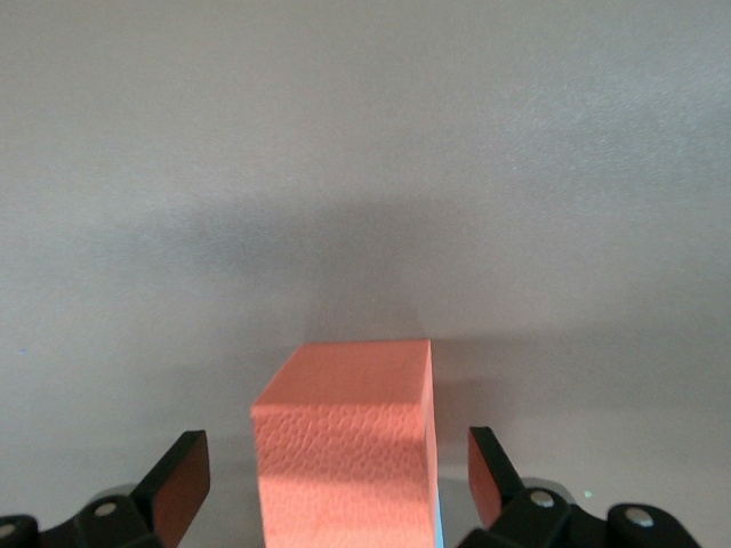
* **pixel x=530, y=117 distance from viewpoint:** 16.9 cm
* **front-most of pixel x=97, y=332, pixel x=129, y=512:** pixel x=129, y=512
* **distance pixel x=440, y=176 to pixel x=97, y=332:** 18.6 cm
* **true distance pixel x=129, y=512 to pixel x=530, y=117:** 17.9 cm
* **Euclidean pixel x=713, y=441–pixel x=440, y=248:** 13.8 cm
* **range to pixel x=523, y=385:** 19.1 cm
* **pixel x=713, y=441 depth value:** 18.1 cm
